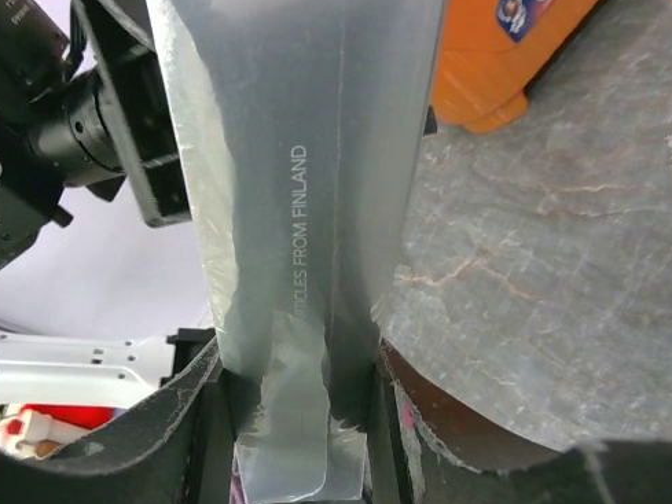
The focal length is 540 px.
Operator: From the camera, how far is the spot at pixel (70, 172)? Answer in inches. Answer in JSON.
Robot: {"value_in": 11.3}
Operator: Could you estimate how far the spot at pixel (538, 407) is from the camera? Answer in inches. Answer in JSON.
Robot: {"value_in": 14.7}
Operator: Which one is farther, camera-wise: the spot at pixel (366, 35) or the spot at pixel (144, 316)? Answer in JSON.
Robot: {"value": "spot at pixel (144, 316)"}
